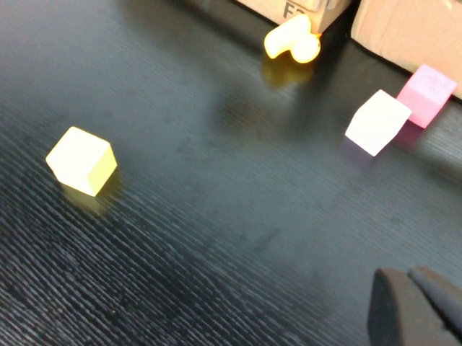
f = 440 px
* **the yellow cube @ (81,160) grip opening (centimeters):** 5
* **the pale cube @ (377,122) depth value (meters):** 0.38
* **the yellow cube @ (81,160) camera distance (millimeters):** 338
